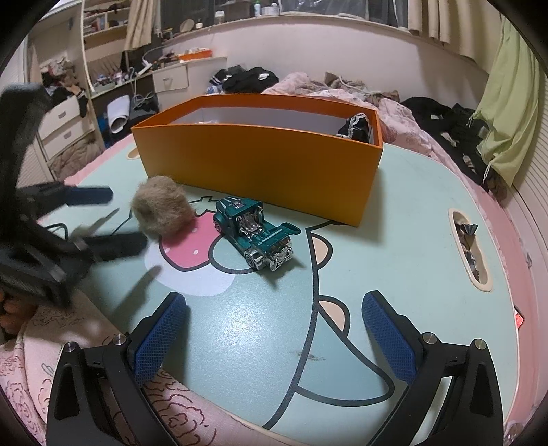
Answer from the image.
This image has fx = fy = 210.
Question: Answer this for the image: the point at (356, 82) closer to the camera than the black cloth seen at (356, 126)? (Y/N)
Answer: N.

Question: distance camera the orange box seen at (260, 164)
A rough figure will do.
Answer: About 153 mm.

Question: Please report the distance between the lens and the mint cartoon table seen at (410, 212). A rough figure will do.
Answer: About 172 mm.

